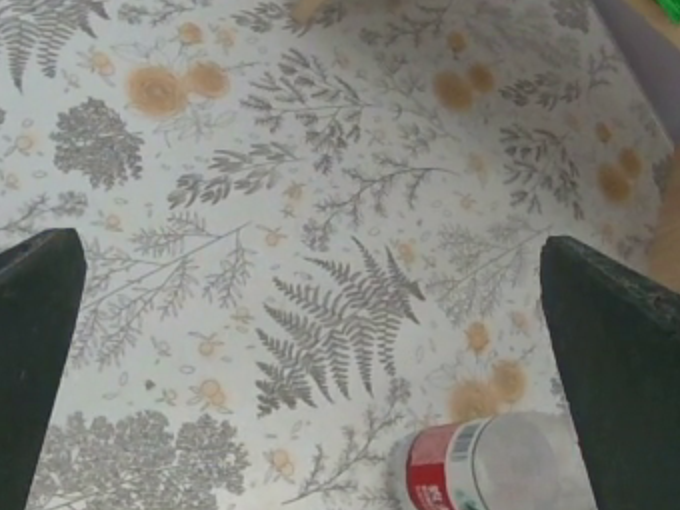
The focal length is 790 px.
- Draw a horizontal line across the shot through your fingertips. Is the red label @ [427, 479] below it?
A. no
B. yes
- B
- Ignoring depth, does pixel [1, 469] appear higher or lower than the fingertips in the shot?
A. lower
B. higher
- A
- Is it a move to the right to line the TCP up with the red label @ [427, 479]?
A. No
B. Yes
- B
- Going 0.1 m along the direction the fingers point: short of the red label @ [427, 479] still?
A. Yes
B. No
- B
